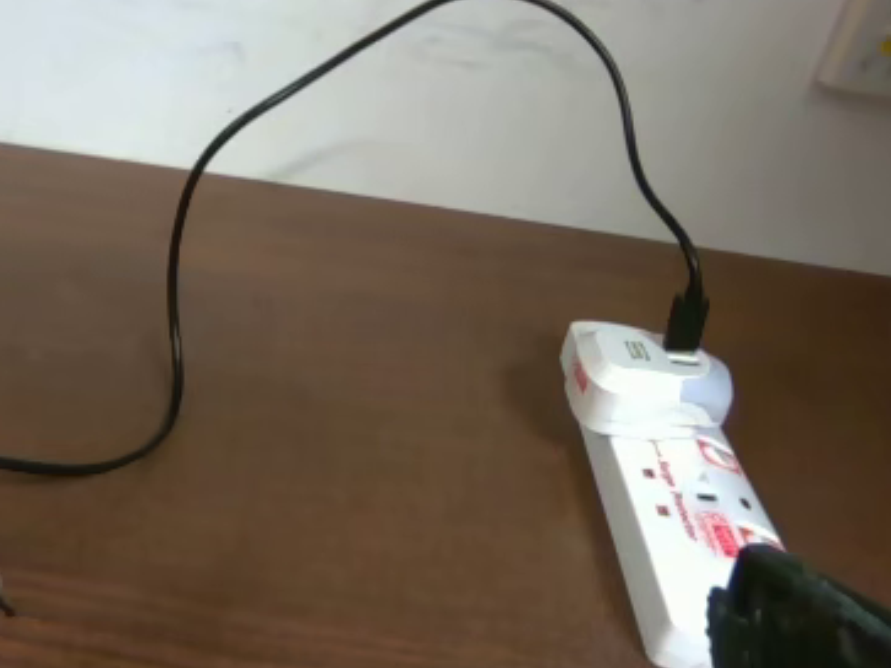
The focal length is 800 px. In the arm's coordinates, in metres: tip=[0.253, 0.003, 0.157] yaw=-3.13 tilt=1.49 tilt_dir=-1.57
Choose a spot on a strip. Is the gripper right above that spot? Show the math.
Strip: at (676, 485)
Where the gripper would land: below the image
Offset right in the image ≈ 0.157 m
Offset up in the image ≈ 0.188 m
Image right, in the arm's axes = (cos(yaw), sin(yaw)) = (cos(-3.13), sin(-3.13)) = (-1.000, -0.012)
Image up, in the arm's axes = (-sin(yaw), cos(yaw)) = (0.012, -1.000)
Move = offset right × image right + offset up × image up = 0.157 × (-1.000, -0.012) + 0.188 × (0.012, -1.000) = (-0.155, -0.190) m
Target = tip + move = (0.253, 0.003) + (-0.155, -0.190) = (0.098, -0.187) m
Length of the move = √((-0.155)² + (-0.190)²) = 0.245 m
Lined up (within 0.02 m)? 0.245 ≥ 0.02, so no
